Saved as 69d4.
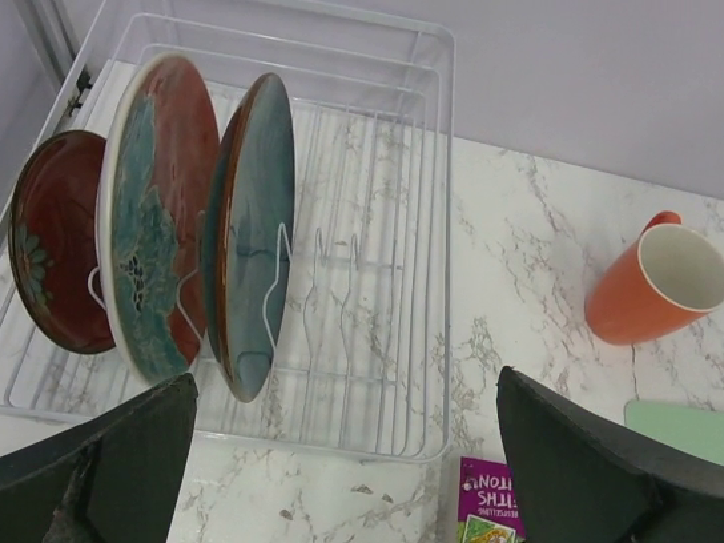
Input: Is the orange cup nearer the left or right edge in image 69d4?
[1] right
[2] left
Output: [1]
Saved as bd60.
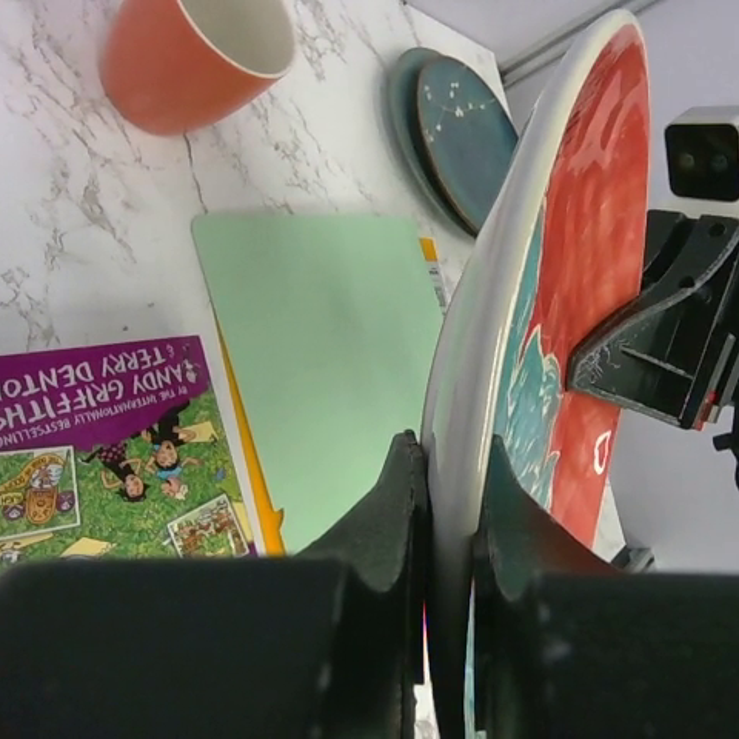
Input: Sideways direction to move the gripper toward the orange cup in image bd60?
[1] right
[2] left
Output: [2]
